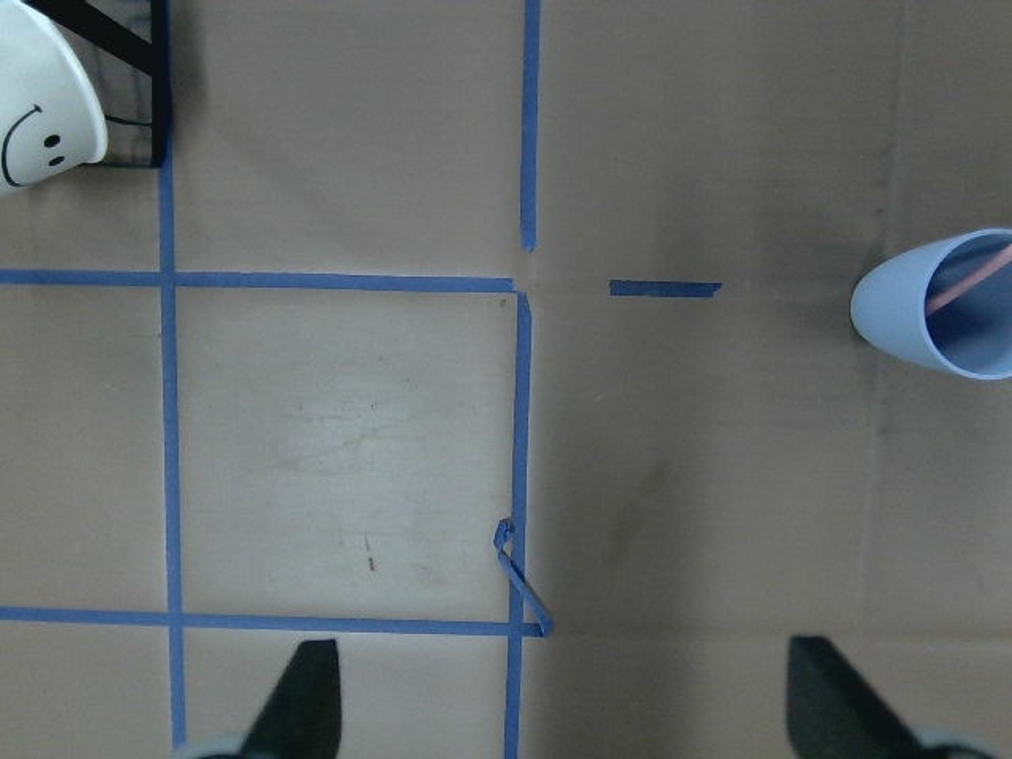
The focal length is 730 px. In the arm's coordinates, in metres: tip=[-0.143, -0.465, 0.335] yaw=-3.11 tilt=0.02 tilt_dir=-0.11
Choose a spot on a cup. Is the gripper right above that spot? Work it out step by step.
Cup: at (949, 309)
Going straight down, the gripper lands at: (537, 415)
Offset right in the image ≈ 0.263 m
Offset up in the image ≈ 0.071 m
Image right, in the arm's axes = (cos(yaw), sin(yaw)) = (cos(-3.11), sin(-3.11)) = (-1.000, -0.032)
Image up, in the arm's axes = (-sin(yaw), cos(yaw)) = (0.032, -1.000)
Move = offset right × image right + offset up × image up = 0.263 × (-1.000, -0.032) + 0.071 × (0.032, -1.000) = (-0.261, -0.079) m
Target = tip + move = (-0.143, -0.465) + (-0.261, -0.079) = (-0.404, -0.544) m
Length of the move = √((-0.261)² + (-0.079)²) = 0.273 m
Lined up (within 0.02 m)? 0.273 ≥ 0.02, so no
